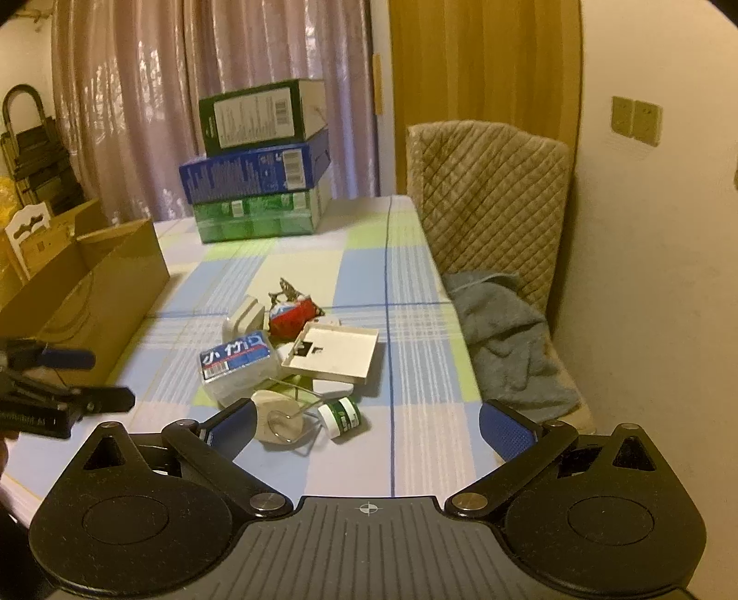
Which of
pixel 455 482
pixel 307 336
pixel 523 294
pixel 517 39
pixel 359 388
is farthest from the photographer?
pixel 523 294

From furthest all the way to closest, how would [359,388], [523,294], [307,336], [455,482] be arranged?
[523,294], [307,336], [359,388], [455,482]

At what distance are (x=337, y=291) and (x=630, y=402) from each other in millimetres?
704

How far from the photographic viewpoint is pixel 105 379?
373 mm

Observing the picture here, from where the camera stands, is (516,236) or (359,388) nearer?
(359,388)

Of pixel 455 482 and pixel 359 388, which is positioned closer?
pixel 455 482

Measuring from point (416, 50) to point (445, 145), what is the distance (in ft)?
0.81

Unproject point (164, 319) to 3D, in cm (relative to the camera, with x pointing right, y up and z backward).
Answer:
(-32.7, -0.1, -48.3)

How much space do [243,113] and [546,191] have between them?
2.332ft

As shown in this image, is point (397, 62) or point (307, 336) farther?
point (397, 62)

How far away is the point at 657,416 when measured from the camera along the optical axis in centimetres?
51.7

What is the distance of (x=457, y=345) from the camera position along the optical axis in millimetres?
403

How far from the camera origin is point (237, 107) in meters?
0.51

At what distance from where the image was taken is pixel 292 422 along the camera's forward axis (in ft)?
0.97

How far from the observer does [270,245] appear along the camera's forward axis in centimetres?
65.7

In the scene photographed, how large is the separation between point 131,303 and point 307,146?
1.331ft

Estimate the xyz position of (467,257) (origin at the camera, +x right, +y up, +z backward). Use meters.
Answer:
(0.248, 0.155, -0.842)

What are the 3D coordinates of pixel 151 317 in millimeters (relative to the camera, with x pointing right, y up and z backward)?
(-362, 2, -491)

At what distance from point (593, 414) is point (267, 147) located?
3.308 ft

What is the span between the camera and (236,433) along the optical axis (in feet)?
0.33

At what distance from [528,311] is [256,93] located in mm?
739

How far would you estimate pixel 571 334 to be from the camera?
34.99 inches

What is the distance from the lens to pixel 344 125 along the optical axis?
145.7 centimetres
